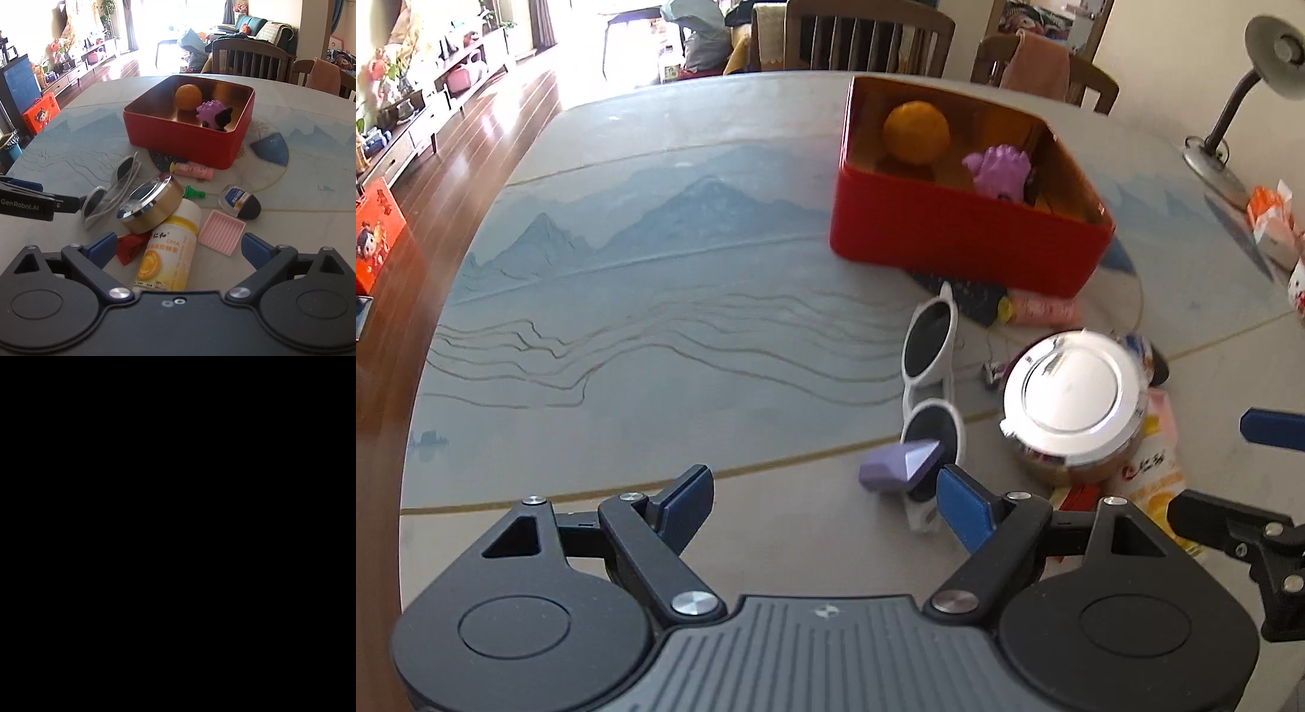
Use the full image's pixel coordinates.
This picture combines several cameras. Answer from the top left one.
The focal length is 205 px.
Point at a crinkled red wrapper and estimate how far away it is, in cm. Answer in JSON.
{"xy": [130, 245], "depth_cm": 19.6}
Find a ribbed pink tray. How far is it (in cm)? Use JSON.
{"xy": [220, 231], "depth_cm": 22.2}
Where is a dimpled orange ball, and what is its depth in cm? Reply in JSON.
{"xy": [188, 97], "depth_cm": 34.5}
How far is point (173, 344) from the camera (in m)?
0.038
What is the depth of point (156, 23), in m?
3.331
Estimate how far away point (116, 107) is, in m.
0.426
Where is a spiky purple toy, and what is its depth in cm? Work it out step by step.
Location: (212, 115)
Edges: (196, 110), (231, 118)
Size in the image = √((231 - 196)² + (118 - 110)²) = 36 px
Real size ≈ 5.8 cm
Depth = focal length · real size / size in the image = 205 · 5.8 / 36 = 33.0 cm
